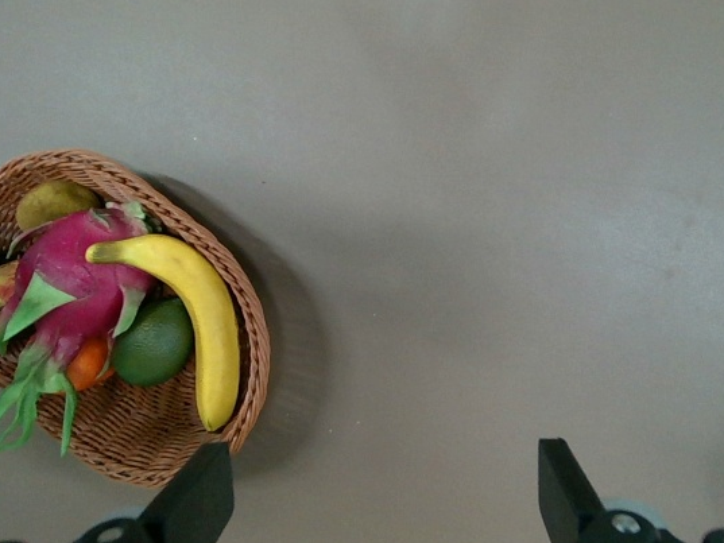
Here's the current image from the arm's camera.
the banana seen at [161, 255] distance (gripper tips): 342 mm
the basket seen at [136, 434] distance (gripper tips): 436 mm
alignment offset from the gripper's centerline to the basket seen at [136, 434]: left: 258 mm, down: 145 mm
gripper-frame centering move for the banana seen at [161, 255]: left: 201 mm, up: 33 mm
